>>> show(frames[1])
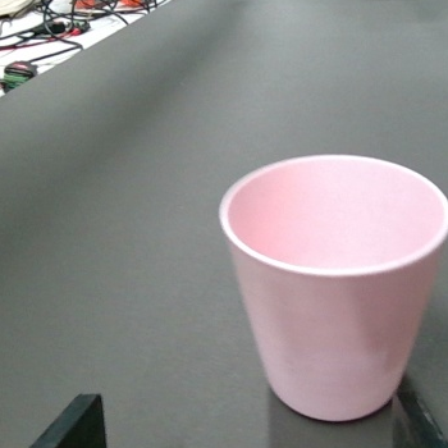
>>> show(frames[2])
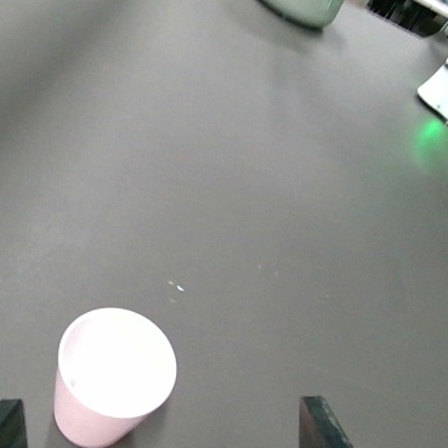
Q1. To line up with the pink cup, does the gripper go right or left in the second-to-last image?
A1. Right

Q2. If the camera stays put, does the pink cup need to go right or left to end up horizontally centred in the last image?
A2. Right

